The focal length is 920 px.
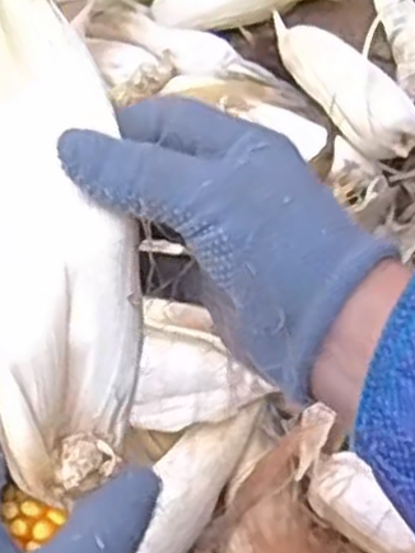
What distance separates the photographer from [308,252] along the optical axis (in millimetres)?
287

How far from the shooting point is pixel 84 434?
1.091 ft

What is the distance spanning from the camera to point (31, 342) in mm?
316

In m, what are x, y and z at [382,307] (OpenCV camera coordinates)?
(0.055, 0.010, 0.288)

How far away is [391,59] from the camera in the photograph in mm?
919

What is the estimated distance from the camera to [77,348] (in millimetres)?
321

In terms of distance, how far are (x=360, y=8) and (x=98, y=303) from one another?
72.9 cm

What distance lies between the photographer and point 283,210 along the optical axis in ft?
0.970

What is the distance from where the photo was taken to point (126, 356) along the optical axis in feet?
1.074

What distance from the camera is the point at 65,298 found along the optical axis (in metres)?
0.319

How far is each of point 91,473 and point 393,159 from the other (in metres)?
0.597

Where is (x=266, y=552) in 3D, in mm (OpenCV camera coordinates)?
(44, 202, 684)

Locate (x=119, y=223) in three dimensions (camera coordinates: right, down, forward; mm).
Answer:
(-30, -19, 323)

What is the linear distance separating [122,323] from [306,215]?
76 mm

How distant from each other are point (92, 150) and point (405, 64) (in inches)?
24.99

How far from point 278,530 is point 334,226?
0.448 metres

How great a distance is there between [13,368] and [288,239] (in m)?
0.101

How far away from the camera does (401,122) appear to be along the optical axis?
826 millimetres
